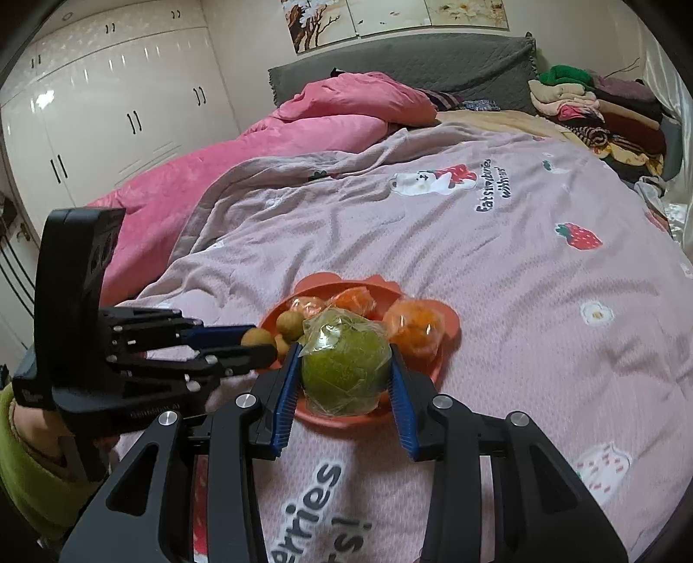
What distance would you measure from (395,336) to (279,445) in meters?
0.11

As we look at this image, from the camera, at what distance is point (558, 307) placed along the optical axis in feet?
0.56

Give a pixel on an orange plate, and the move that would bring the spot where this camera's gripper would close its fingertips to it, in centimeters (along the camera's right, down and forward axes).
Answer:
(451, 323), offset (8.1, -0.7, 6.2)

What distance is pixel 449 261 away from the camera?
0.832 feet

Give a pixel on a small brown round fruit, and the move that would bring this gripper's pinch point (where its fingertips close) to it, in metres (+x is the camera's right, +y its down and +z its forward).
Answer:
(258,337), offset (-0.059, -0.001, 0.043)

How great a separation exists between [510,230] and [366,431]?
270 millimetres

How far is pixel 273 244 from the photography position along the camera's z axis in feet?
1.12

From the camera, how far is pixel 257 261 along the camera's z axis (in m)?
0.32

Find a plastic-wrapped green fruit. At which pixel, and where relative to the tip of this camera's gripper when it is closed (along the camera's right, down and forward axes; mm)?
(344, 366), offset (-1, -6, -33)

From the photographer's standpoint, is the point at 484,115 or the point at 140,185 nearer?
the point at 140,185

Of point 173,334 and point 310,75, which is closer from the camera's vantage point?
point 173,334

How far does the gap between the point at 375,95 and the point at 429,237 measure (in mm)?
753

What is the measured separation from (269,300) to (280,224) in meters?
0.17

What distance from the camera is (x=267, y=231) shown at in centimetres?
36.5

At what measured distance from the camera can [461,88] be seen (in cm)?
129.7

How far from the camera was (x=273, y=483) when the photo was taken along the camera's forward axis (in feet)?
0.47

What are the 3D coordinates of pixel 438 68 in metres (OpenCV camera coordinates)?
(0.647, -1.480, 1.276)

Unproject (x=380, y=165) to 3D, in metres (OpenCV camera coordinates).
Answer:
(0.077, -0.249, 0.508)

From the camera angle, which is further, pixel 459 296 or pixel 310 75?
pixel 310 75

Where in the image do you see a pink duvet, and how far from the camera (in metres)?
[238,153], 0.474 metres

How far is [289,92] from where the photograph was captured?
177.1cm
